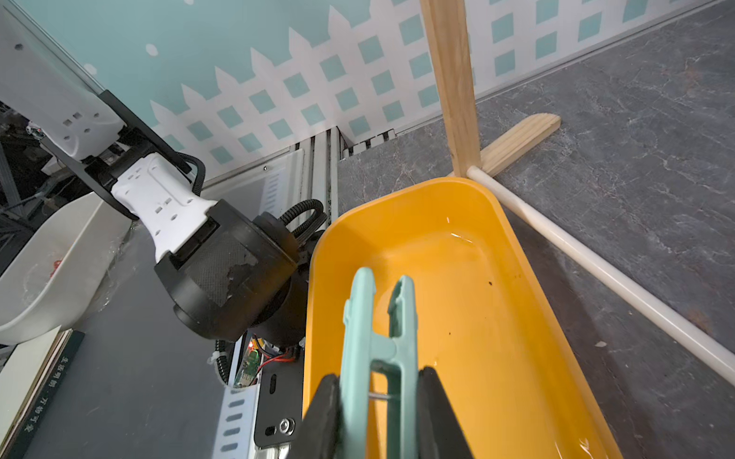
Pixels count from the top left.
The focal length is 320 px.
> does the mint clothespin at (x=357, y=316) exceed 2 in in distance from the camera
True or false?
true
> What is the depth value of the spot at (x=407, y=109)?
Its depth is about 19.9 in.
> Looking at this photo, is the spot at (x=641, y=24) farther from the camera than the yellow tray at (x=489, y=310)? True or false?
true
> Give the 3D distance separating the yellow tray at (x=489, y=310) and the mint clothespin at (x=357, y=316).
I'd say 7.9 in.
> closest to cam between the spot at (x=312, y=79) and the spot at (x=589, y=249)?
The spot at (x=589, y=249) is closer.
